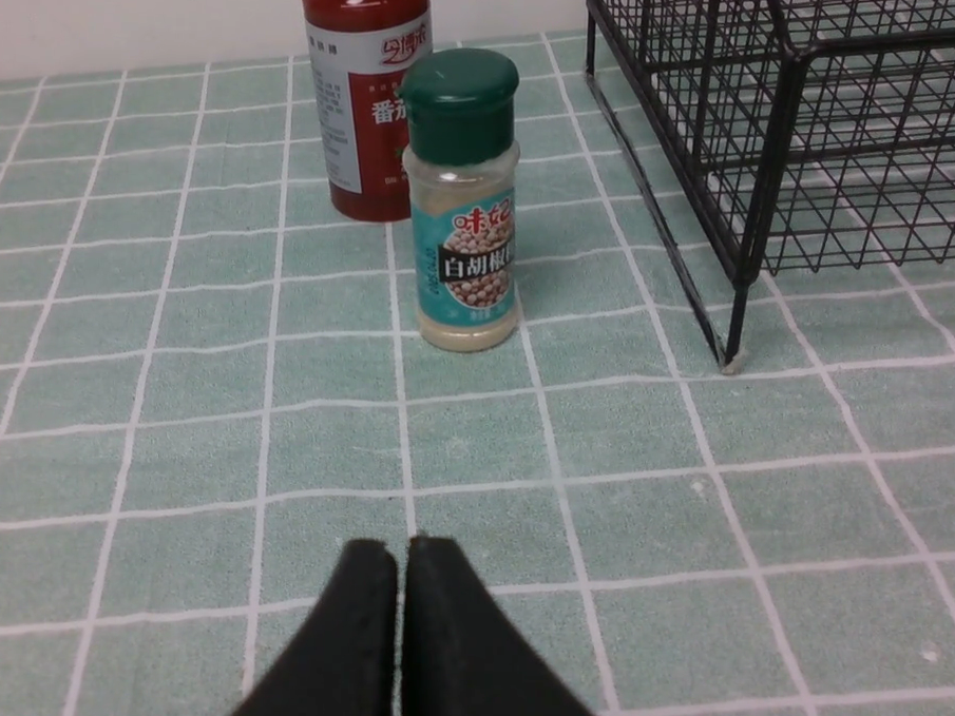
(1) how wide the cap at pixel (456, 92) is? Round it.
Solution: 3 centimeters
